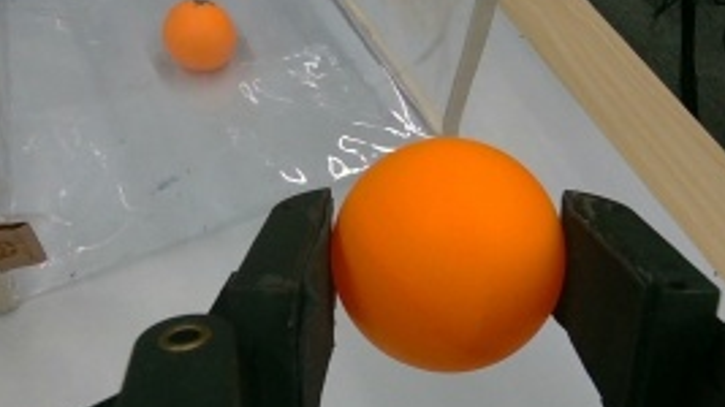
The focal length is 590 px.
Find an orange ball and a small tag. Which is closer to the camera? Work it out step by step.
Orange ball: pixel (202, 36), depth: about 33.2 cm
Small tag: pixel (12, 245), depth: about 23.7 cm
Depths: 23.7 < 33.2
Closer: small tag
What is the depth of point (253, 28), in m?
0.378
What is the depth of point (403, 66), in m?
0.375
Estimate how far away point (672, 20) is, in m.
1.464
